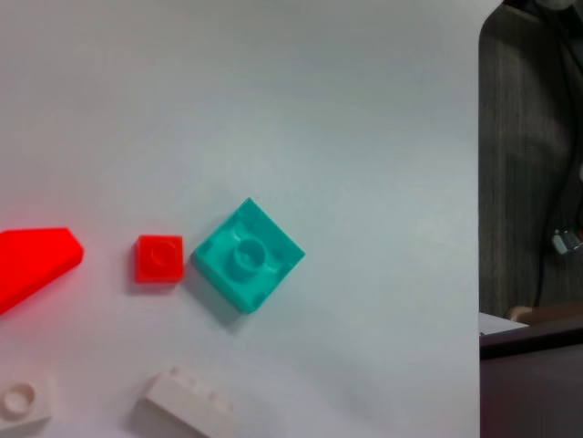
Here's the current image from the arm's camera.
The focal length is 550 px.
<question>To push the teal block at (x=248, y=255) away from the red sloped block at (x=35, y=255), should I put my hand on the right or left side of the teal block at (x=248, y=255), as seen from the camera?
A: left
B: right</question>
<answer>A: left</answer>
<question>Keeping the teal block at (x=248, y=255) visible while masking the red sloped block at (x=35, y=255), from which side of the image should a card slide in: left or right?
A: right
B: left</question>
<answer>B: left</answer>
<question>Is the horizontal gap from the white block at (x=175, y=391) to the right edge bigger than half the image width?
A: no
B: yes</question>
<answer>B: yes</answer>
